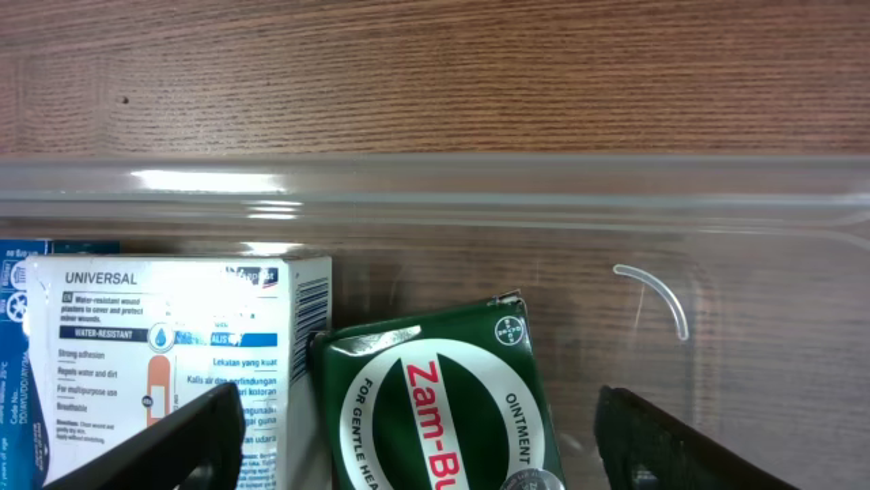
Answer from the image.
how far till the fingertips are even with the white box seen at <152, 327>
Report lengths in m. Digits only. 0.023
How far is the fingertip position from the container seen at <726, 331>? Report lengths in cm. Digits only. 10.3
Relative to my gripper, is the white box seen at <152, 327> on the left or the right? left
